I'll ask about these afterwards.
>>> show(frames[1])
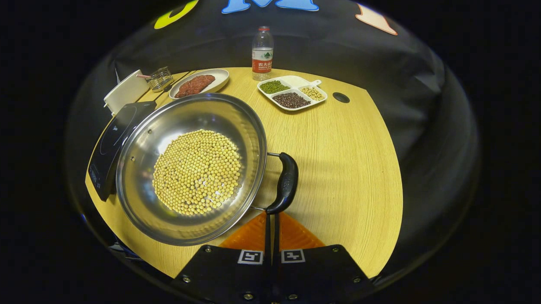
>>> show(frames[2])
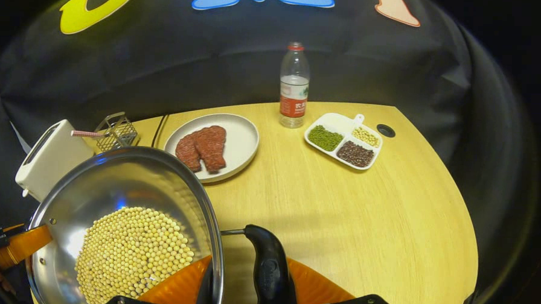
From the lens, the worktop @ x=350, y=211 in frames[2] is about 0.295 metres away.
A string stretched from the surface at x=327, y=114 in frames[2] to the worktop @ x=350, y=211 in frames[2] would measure 0.296 metres.
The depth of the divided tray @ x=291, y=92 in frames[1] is 0.335 metres.
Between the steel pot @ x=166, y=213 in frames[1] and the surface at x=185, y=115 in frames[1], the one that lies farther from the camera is the surface at x=185, y=115 in frames[1].
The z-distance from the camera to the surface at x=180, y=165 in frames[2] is 0.160 metres.
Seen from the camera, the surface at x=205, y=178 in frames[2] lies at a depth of 0.327 metres.
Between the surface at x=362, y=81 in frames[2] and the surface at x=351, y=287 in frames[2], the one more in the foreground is the surface at x=351, y=287 in frames[2].
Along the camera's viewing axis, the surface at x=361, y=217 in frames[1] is 0.172 metres out.
